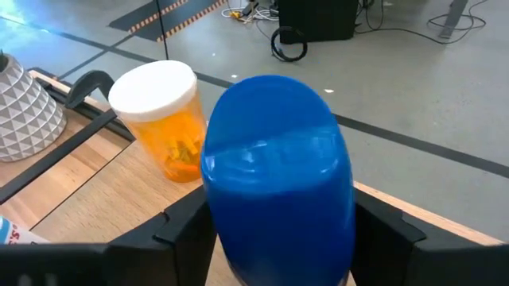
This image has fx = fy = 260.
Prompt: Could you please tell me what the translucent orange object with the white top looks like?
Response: a pill bottle

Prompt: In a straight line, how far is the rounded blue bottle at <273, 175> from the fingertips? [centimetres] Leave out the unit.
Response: 4

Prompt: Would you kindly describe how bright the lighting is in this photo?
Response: bright and fairly even

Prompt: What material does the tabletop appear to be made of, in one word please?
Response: wood

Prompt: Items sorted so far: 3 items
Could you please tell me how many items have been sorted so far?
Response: 3 items

